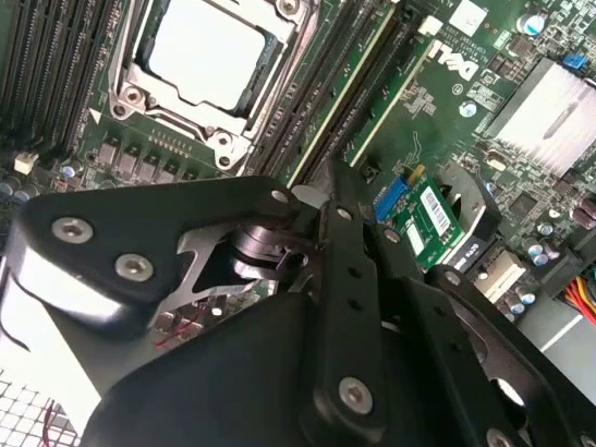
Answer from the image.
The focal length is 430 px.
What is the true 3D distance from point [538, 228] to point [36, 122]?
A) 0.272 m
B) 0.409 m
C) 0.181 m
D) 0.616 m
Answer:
A
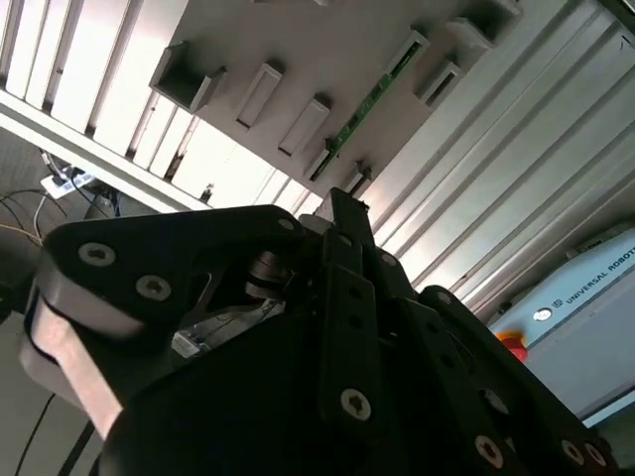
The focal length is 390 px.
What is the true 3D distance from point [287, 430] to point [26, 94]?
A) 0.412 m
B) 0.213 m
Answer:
A
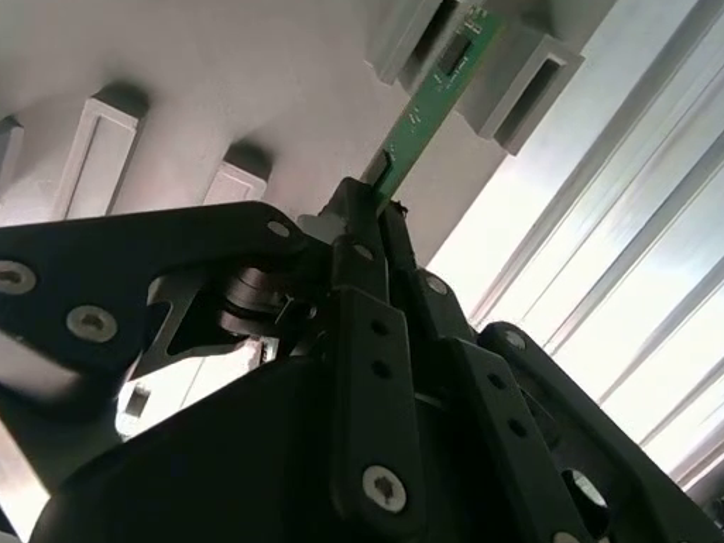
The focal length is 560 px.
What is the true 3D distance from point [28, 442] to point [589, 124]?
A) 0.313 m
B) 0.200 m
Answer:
B
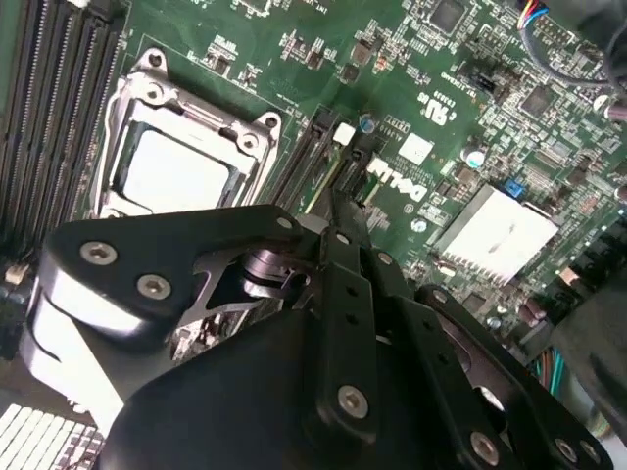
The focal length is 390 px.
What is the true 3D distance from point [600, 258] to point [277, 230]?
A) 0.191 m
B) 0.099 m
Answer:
A
